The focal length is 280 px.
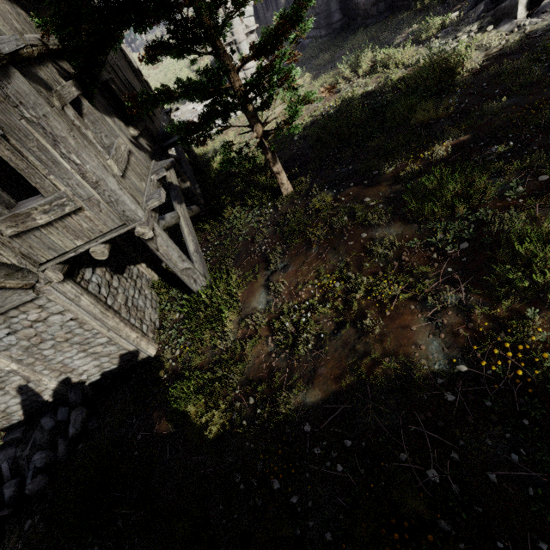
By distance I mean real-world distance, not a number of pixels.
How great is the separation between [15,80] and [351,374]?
6.19 m

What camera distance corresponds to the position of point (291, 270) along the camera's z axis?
6.22m

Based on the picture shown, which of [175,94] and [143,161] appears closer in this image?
[175,94]

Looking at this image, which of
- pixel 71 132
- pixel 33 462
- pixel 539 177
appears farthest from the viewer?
pixel 33 462

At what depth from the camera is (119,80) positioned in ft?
25.6

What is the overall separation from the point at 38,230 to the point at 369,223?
631cm

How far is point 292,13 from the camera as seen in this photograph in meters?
5.00

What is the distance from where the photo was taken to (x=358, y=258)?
546 centimetres

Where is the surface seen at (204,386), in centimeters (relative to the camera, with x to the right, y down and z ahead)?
(-149, 234, 579)

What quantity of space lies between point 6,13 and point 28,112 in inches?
78.4

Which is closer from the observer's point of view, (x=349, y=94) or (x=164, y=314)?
(x=164, y=314)

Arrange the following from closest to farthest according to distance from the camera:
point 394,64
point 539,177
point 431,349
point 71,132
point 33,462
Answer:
point 431,349 < point 71,132 < point 539,177 < point 33,462 < point 394,64

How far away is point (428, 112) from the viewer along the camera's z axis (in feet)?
23.3

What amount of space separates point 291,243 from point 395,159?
3.14 m

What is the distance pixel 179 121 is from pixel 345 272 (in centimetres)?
441

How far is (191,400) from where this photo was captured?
516 centimetres

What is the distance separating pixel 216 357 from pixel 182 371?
969 mm

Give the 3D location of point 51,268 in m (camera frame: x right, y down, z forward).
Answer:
(-4.26, -0.12, 5.26)

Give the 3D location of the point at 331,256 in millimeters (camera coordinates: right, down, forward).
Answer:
(1192, -391, 5824)

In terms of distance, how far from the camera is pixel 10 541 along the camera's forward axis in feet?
19.4

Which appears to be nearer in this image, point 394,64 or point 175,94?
point 175,94

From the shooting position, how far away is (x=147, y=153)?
7.31 m

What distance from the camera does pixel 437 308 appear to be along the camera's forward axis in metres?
4.13
